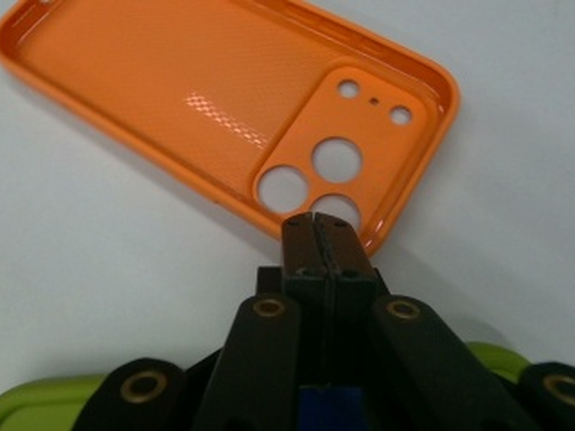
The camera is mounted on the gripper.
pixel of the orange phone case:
x=225, y=117
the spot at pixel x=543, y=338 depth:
11.6 cm
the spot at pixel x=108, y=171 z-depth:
13.4 cm
